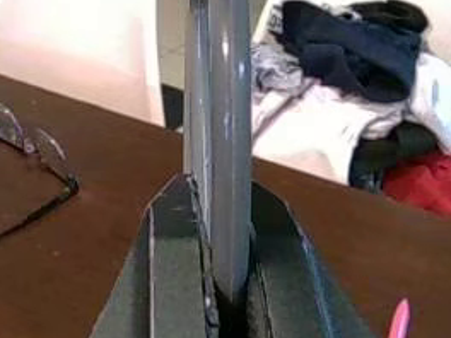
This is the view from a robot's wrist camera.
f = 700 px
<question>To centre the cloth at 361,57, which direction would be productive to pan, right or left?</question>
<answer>right</answer>
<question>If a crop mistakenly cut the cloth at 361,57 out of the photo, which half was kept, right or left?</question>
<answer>left</answer>
